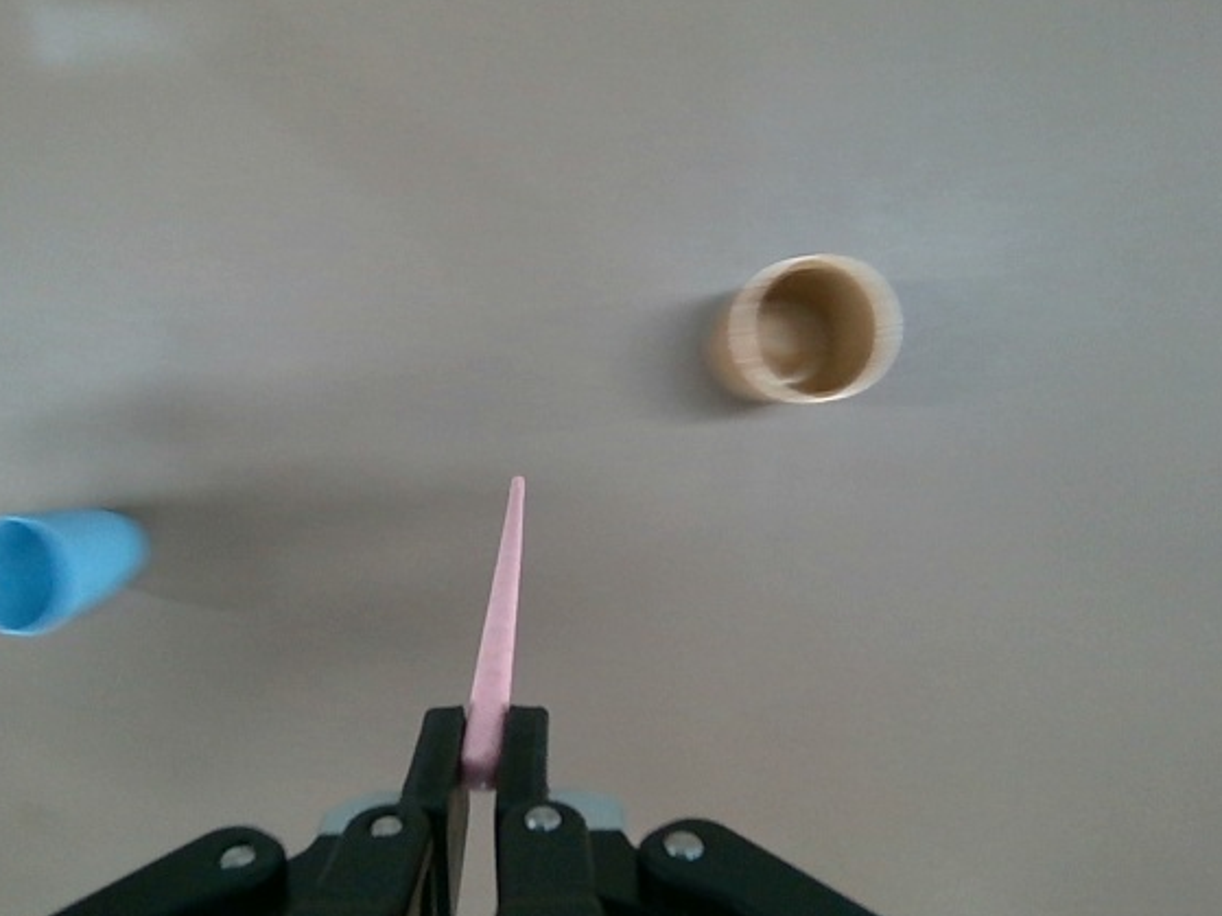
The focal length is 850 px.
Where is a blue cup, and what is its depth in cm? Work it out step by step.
Position in the image: (27, 571)
Endpoints: (44, 511), (55, 627)
Size in pixels = √((55 − 44)² + (627 − 511)²) = 117 px
Physical size ≈ 7.5 cm
Distance = focal length × physical size / size in pixels = 850 × 7.5 / 117 = 54.5 cm
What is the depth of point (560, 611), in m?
0.604
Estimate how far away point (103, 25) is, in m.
0.597
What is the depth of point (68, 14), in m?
0.599
